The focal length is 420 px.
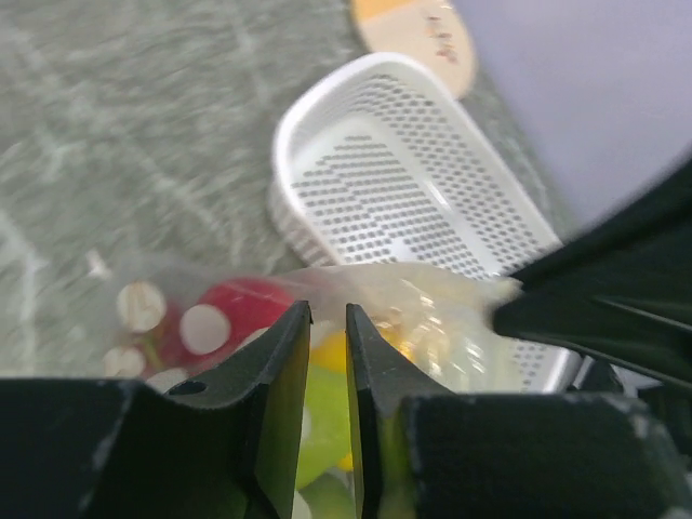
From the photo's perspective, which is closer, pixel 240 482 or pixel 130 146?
pixel 240 482

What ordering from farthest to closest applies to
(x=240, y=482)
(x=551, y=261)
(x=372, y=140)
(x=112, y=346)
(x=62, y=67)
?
1. (x=372, y=140)
2. (x=62, y=67)
3. (x=112, y=346)
4. (x=551, y=261)
5. (x=240, y=482)

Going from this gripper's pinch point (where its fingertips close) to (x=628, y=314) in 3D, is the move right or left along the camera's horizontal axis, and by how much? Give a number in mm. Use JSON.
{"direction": "right", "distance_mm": 107}

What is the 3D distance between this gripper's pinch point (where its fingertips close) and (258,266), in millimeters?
240

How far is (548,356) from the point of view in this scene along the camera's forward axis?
44.2 centimetres

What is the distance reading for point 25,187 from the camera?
0.30 metres

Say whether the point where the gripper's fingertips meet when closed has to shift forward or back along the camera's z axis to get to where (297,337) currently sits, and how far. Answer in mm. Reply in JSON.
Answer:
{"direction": "back", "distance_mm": 39}

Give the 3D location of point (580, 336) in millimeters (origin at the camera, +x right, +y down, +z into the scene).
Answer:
(89, 28, 159)

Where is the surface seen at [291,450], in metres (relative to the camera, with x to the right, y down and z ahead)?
(-0.013, 0.045, 0.101)

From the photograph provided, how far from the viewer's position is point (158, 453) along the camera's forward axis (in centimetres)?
3.8

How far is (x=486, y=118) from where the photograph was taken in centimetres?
61.7

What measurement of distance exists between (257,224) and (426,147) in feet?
0.72

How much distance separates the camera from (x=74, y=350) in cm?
29.2

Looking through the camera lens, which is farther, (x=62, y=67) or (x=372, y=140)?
(x=372, y=140)

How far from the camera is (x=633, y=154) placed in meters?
0.61

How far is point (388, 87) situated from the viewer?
440mm

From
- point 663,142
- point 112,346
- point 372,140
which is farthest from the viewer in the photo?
point 663,142

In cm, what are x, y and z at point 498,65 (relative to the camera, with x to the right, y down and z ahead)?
(24.6, -31.3, 66.8)

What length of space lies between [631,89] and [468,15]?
0.864ft

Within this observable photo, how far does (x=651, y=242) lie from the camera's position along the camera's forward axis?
134mm

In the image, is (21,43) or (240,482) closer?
(240,482)

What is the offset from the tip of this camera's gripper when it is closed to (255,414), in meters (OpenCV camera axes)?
(-0.008, 0.006, -0.085)

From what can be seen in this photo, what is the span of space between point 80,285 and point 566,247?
1.022 feet

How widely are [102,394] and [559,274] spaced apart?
0.510 feet

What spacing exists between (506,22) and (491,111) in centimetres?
13.9

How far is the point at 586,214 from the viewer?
2.301 ft

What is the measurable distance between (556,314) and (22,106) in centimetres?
38.0
